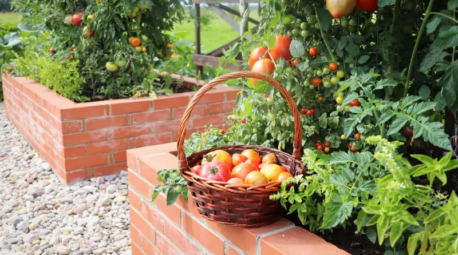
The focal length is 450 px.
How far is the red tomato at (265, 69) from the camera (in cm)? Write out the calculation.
Edge pixels: (251, 79), (274, 64)
Physical span ≈ 10.0 cm
Apparent span = √((274 - 251)² + (79 - 64)²) = 27 px
Distance from the camera = focal length × physical span / apparent span = 450 × 10.0 / 27 = 166.7 cm
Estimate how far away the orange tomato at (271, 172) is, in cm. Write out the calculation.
Edge pixels: (267, 180), (282, 167)
Physical span ≈ 6.1 cm
Apparent span = √((282 - 267)² + (180 - 167)²) = 20 px
Distance from the camera = focal length × physical span / apparent span = 450 × 6.1 / 20 = 137.2 cm
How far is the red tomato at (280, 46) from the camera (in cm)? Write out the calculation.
Edge pixels: (276, 35), (276, 60)
Physical span ≈ 9.1 cm
Apparent span = 60 - 35 = 25 px
Distance from the camera = focal length × physical span / apparent span = 450 × 9.1 / 25 = 163.8 cm
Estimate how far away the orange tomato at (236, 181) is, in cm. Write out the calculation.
Edge pixels: (227, 181), (244, 182)
Physical span ≈ 5.1 cm
Apparent span = √((244 - 227)² + (182 - 181)²) = 17 px
Distance from the camera = focal length × physical span / apparent span = 450 × 5.1 / 17 = 135.0 cm
